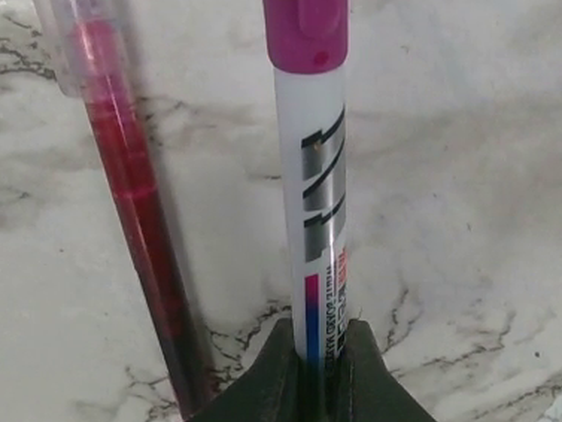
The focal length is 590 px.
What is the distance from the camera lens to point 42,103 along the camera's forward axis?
0.133 meters

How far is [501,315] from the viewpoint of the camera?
15.4cm

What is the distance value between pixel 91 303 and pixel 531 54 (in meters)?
0.121

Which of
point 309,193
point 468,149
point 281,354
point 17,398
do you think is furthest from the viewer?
point 17,398

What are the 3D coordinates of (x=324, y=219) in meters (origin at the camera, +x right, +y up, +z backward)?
(0.007, -0.001, -0.091)

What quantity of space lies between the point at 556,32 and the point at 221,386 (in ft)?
0.402

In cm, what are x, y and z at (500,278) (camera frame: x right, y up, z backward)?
(5.8, -1.8, -14.9)

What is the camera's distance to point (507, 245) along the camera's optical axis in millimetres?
146

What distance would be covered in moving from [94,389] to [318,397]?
72mm

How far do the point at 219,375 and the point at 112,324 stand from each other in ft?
0.102

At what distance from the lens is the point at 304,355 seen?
113 mm

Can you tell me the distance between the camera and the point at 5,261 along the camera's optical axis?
14.6cm

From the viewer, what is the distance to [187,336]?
0.146 metres

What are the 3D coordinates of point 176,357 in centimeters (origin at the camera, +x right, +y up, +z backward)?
(-2.6, -3.6, -14.7)

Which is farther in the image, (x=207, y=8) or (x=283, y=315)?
(x=283, y=315)

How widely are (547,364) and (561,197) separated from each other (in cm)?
5.2

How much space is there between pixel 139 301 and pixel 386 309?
6.3cm

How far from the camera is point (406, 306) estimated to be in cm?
15.2

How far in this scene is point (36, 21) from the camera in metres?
0.126

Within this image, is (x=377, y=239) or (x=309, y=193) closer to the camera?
(x=309, y=193)

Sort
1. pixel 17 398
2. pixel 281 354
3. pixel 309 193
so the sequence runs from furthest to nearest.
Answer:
pixel 17 398 → pixel 281 354 → pixel 309 193

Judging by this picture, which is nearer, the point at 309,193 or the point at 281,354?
the point at 309,193

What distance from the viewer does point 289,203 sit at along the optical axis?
0.302 feet
